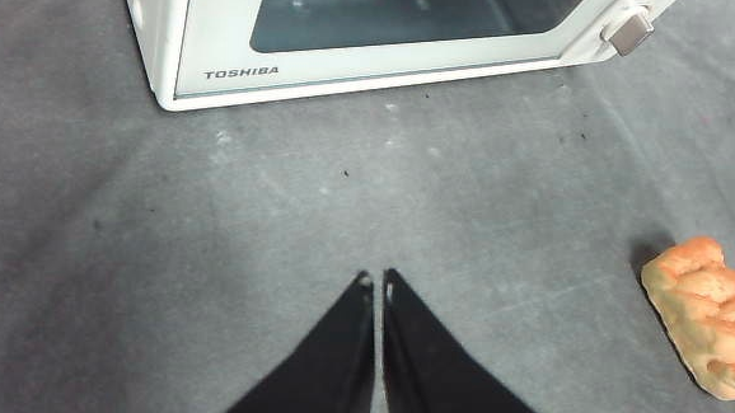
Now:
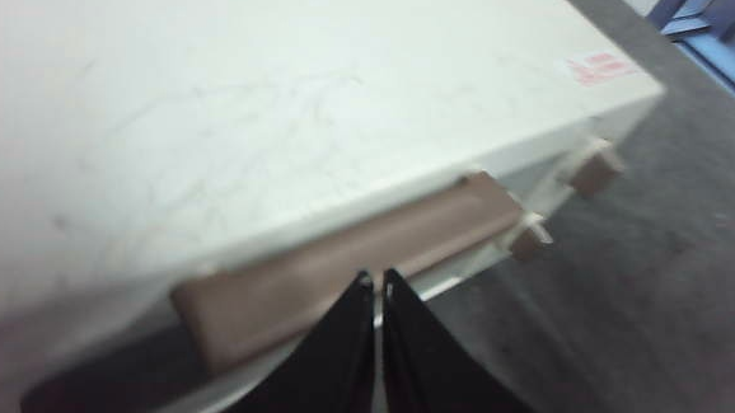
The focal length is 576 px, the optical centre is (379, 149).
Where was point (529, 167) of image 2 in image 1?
out of view
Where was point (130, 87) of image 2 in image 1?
out of view
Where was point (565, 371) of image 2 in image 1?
[632, 165]
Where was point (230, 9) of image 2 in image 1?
out of view
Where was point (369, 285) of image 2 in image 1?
on the gripper
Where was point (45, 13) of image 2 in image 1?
out of view
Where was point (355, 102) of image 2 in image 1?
out of view
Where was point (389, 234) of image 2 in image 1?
out of view
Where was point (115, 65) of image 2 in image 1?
out of view
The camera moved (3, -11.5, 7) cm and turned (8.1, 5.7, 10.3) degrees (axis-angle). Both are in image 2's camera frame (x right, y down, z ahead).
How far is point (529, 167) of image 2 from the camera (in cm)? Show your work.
Same point in image 1: out of view, so can't triangulate
Depth by eye ~ 28.8 cm
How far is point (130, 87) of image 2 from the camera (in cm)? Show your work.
Same point in image 1: out of view, so can't triangulate
Depth by eye ~ 18.9 cm
